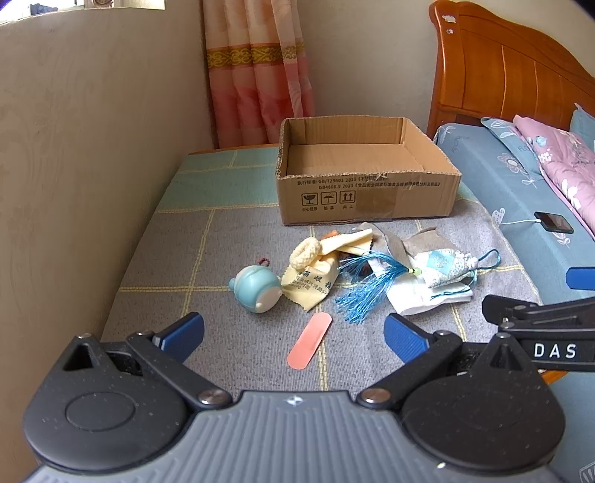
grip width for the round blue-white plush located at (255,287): 0.044 m
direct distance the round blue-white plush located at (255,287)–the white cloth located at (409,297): 0.153 m
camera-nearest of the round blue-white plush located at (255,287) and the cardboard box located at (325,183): the round blue-white plush
